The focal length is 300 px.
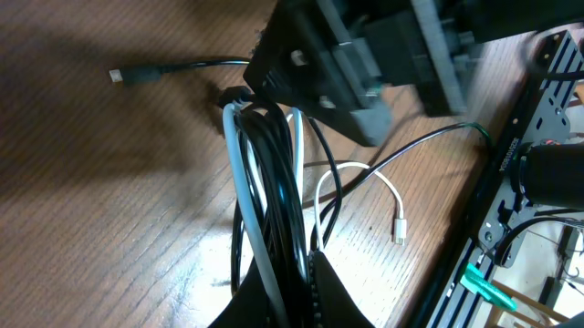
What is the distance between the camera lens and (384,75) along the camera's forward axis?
10.7cm

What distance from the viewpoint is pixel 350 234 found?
25.6 centimetres

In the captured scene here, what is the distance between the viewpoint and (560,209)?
1.001 feet

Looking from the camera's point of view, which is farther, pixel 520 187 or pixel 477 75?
pixel 477 75

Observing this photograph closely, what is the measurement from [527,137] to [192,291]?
14.30 inches

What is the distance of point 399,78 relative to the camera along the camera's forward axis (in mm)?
105

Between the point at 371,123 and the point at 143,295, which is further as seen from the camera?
the point at 143,295

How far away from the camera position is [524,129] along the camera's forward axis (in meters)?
0.321

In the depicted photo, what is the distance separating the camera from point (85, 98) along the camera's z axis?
175 mm

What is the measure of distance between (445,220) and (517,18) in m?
0.253

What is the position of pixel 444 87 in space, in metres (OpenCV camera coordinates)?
(0.053, -0.028, 0.105)

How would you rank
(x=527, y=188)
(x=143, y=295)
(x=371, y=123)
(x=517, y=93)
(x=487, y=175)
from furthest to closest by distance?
(x=517, y=93)
(x=487, y=175)
(x=527, y=188)
(x=143, y=295)
(x=371, y=123)

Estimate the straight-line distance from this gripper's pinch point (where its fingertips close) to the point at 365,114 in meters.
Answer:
0.066

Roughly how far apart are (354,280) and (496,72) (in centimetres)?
29.2

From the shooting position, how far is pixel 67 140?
0.561 feet

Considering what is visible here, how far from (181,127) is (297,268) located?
151 millimetres

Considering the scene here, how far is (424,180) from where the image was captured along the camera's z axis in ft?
0.965

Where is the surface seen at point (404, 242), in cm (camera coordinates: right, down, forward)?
(10.5, 7.5, 28.3)

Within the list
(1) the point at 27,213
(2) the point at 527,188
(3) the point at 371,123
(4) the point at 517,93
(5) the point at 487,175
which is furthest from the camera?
(4) the point at 517,93

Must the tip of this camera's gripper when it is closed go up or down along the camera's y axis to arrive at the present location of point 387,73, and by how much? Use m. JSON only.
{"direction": "up", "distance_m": 0.066}

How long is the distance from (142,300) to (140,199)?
65 millimetres

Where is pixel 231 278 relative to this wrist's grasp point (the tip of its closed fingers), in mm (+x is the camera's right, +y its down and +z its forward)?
(-44, 48, 117)

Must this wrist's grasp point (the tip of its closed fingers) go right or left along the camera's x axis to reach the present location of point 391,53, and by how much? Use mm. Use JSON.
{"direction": "right", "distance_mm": 33}

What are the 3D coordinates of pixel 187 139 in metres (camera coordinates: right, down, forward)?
(-0.072, -0.017, 0.199)

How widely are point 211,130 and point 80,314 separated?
0.136 metres

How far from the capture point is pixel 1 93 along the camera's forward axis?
0.159 metres

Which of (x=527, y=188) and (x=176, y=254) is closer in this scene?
(x=176, y=254)
